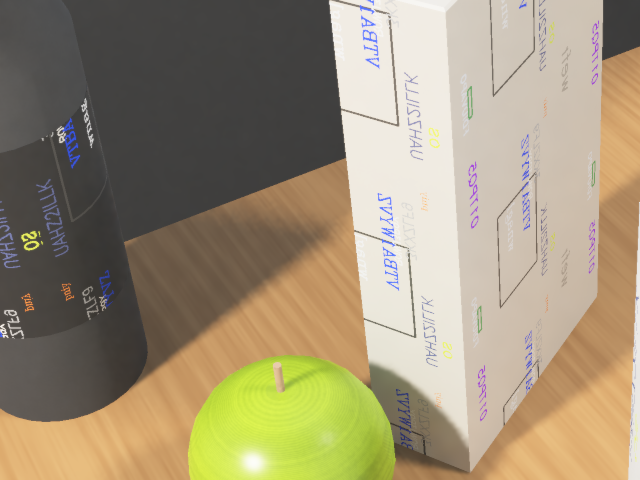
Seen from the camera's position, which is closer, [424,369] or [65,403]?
[424,369]

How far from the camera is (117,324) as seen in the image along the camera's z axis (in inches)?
21.05

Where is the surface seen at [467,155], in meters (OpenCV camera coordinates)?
(0.041, -0.023, 0.433)

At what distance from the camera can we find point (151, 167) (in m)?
0.992

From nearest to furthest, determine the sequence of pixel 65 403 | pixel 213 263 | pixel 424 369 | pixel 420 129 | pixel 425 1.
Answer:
1. pixel 425 1
2. pixel 420 129
3. pixel 424 369
4. pixel 65 403
5. pixel 213 263

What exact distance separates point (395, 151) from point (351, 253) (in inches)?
6.46

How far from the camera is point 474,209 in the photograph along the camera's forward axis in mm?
447

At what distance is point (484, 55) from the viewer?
0.423m

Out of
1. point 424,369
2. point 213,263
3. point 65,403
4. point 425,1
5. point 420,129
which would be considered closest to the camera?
point 425,1

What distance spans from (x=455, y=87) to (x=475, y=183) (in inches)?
1.53

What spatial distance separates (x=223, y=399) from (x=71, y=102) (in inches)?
4.02

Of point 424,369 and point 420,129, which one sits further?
point 424,369

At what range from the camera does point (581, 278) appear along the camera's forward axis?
0.544 metres

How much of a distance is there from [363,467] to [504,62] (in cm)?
12.4

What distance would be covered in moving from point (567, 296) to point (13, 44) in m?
0.207

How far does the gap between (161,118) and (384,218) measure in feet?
1.761

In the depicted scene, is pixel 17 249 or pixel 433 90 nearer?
pixel 433 90

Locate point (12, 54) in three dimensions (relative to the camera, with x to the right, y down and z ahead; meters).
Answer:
(-0.090, -0.054, 0.457)

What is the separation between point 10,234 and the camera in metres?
0.490

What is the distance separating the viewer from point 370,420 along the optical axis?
0.465 m

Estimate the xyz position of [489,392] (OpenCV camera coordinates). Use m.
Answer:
(0.054, 0.049, 0.500)

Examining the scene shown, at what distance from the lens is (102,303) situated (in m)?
0.524

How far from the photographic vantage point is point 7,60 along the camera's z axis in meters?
0.456
